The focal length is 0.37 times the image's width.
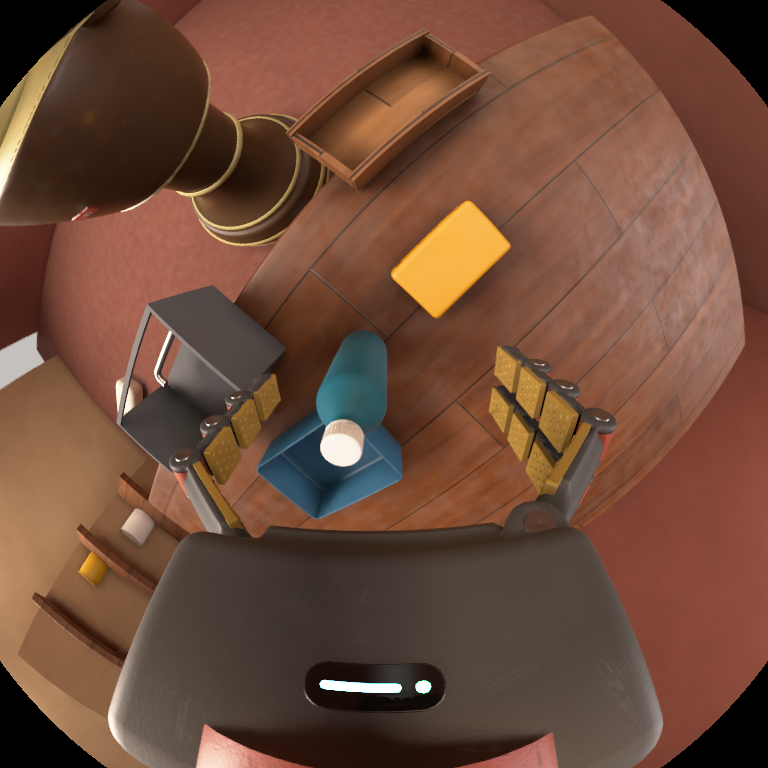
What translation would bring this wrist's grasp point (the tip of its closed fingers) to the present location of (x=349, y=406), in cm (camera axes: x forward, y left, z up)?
(3.8, 2.6, -1.7)

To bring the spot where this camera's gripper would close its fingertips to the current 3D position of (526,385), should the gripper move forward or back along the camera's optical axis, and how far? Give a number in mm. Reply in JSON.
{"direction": "back", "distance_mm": 46}

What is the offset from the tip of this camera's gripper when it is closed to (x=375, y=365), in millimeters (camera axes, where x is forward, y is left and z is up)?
(90, 8, 16)

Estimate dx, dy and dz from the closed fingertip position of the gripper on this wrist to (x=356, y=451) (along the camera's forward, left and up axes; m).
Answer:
(0.013, 0.019, -0.045)

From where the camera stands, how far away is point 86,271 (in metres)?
0.945

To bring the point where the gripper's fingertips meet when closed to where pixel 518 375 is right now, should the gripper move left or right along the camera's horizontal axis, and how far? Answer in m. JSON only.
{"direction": "right", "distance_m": 0.069}

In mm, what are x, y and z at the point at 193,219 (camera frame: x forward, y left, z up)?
(914, 839, 725)

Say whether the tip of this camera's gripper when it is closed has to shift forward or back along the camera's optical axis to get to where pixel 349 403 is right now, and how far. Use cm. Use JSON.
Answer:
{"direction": "forward", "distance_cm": 3.9}

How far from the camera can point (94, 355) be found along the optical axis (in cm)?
117.7

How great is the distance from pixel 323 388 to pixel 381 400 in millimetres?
47

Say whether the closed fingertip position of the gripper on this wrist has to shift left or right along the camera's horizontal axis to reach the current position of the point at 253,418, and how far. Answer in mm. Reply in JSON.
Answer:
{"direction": "left", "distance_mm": 68}

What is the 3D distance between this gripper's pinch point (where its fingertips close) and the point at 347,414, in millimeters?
49

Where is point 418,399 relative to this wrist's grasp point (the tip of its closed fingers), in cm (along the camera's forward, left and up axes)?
(22.3, -4.7, -2.2)

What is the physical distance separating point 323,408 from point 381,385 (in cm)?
5.2

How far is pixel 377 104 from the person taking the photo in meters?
0.219

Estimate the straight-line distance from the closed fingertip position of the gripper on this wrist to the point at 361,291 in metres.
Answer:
0.198

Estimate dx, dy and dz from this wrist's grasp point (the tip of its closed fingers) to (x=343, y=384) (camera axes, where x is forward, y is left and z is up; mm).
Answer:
(48, 32, -1)

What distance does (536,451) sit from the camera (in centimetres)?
11.3

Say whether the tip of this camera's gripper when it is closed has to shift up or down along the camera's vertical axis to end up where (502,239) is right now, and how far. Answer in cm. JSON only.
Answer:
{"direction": "up", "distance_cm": 15.1}

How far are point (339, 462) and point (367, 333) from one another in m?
0.188
